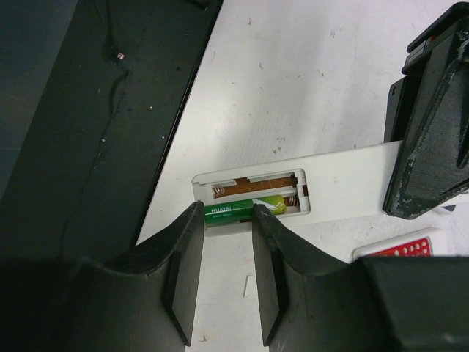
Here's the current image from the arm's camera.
Input: Suppose the planner flips the frame vertically. Which side, left or right, holds the white remote control at [344, 182]?
Output: Right
Input: Is the white remote control at [344, 182] closer to the image's right edge than to its left edge?
Output: Yes
